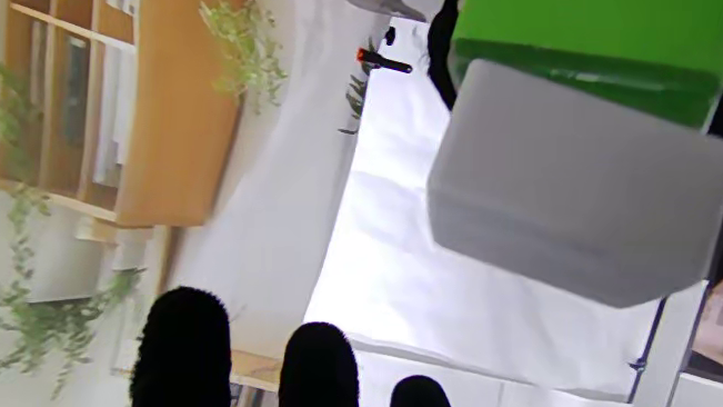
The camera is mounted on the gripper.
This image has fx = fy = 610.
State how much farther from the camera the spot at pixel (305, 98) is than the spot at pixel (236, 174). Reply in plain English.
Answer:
Something like 14.3 centimetres.
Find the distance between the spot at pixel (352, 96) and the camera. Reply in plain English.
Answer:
It's roughly 104.0 centimetres from the lens.
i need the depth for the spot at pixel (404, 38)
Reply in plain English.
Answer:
Roughly 110.6 centimetres from the viewpoint.
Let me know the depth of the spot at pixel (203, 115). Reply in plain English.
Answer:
Maybe 61.0 centimetres.
